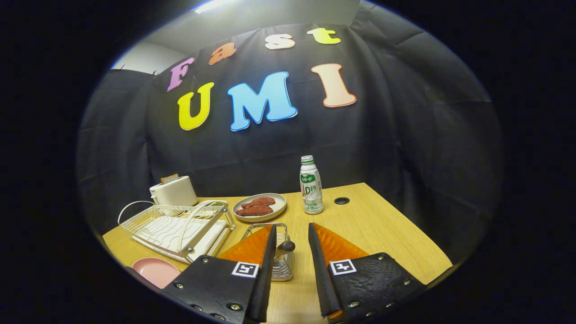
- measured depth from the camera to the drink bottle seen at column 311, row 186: 40.1cm.
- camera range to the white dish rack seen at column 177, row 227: 35.3cm.
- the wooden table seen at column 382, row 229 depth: 26.8cm.
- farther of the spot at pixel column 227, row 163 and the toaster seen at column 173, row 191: The spot at pixel column 227, row 163.
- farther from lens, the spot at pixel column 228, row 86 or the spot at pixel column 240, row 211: The spot at pixel column 228, row 86.
